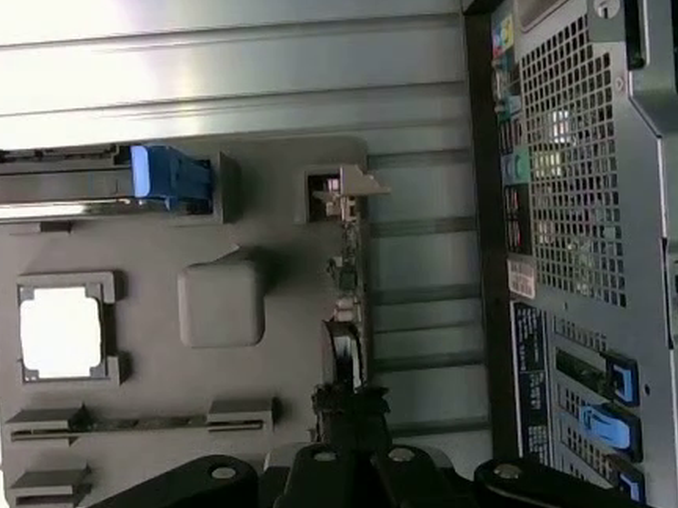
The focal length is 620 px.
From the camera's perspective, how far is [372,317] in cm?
36.7

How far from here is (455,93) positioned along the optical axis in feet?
1.17

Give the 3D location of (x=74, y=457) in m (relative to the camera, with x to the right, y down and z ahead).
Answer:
(-0.154, 0.118, 0.356)

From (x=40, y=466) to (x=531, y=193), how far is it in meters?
0.31

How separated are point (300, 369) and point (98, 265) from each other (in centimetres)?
13.2

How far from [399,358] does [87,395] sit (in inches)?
7.21

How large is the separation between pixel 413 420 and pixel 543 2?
23.7cm

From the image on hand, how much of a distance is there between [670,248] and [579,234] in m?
0.06

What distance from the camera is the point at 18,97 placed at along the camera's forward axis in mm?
350

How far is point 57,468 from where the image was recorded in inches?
14.03

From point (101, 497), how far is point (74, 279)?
130mm

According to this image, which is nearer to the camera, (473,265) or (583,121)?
(583,121)

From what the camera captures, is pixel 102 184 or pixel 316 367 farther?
pixel 316 367

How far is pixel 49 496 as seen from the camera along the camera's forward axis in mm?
338

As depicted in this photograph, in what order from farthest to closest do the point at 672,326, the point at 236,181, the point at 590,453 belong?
the point at 236,181, the point at 590,453, the point at 672,326

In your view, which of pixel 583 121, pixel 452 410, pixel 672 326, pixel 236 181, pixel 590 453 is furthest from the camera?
pixel 452 410

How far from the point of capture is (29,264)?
349mm

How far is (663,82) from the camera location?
210mm

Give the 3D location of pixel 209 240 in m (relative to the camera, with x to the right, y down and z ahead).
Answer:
(-0.075, -0.008, 0.355)

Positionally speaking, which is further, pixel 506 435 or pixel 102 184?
pixel 506 435

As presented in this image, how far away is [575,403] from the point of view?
0.33 metres

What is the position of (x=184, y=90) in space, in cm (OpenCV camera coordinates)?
(-9.0, -9.5, 35.3)

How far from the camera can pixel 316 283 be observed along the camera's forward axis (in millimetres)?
360
